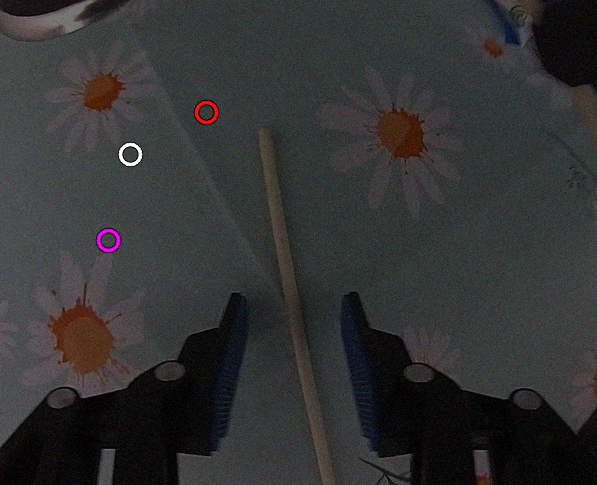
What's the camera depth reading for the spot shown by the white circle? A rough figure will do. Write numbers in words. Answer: Five inches.
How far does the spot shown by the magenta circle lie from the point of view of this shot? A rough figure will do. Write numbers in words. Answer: Five inches.
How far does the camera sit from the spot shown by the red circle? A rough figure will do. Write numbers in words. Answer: Five inches.
